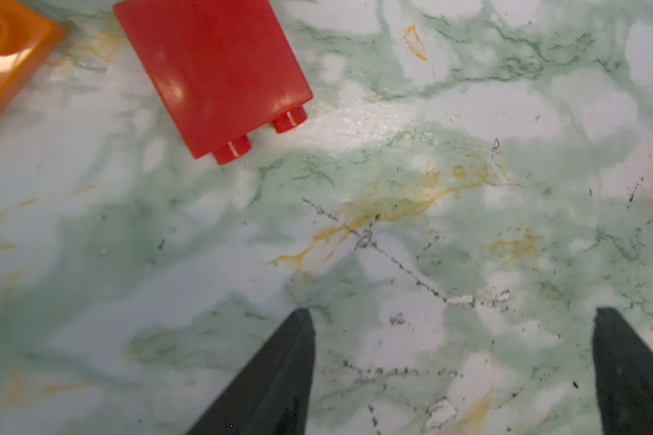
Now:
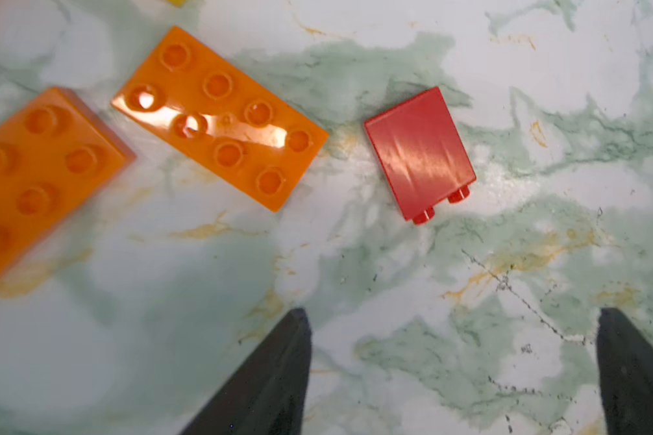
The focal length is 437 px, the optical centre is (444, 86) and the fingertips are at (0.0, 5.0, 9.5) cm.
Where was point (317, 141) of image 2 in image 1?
[26, 35]
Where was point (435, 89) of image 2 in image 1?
out of view
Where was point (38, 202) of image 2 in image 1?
out of view
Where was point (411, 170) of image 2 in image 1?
[200, 84]
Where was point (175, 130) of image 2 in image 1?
out of view
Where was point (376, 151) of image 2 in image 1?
[141, 56]
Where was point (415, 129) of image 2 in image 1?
[206, 24]
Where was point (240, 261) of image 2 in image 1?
out of view
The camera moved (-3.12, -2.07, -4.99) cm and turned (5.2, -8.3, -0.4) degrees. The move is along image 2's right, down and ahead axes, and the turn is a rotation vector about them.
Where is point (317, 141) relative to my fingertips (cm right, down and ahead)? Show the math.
In image 1: (26, 35)
Lens distortion: small
With the camera's turn undone = (26, 35) rotated by (-5.2, 8.3, 0.4) degrees = (135, 76)
Shift in x = 135 - 317 = -182 px
Pixels from centre = 135 - 444 = -309 px
Depth = (focal length * move right - pixels from centre * move ahead) / shift = (437 * (-3.12) - (-309) * (-4.99)) / (-182) = (-1363.44 - 1541.91) / (-182) = -2905.35 / (-182) = 16.0 cm
Right of the camera = (x - centre x) * depth / focal length = (317 - 444) * 16.0 / 437 = -4.6 cm
Down from the camera = (y - centre y) * depth / focal length = (141 - 86) * 16.0 / 437 = 2.0 cm
From the fingertips = (right, down, depth) - fingertips = (-4.6, 2.0, 16.0) - (0.0, 5.0, 9.5) = (-4.6, -3.0, 6.5) cm
Between the fingers? no
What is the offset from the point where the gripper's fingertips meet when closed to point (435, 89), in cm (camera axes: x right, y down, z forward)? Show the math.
In image 1: out of view, so can't triangulate
Estimated depth ≈ 17.1 cm
Right of the camera = (x - centre x) * depth / focal length = (435 - 444) * 17.1 / 437 = -0.4 cm
Down from the camera = (y - centre y) * depth / focal length = (89 - 86) * 17.1 / 437 = 0.1 cm
From the fingertips = (right, down, depth) - fingertips = (-0.4, 0.1, 17.1) - (0.0, 5.0, 9.5) = (-0.4, -4.9, 7.6) cm
Between the fingers? no
